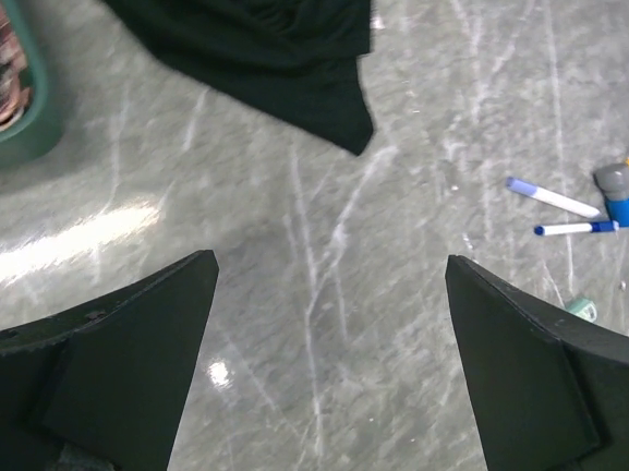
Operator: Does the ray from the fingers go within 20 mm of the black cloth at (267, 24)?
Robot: no
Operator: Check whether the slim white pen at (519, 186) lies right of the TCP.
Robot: yes
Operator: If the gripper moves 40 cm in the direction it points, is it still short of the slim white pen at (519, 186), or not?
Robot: no
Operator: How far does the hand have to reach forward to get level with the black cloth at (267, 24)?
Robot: 20.4 cm.
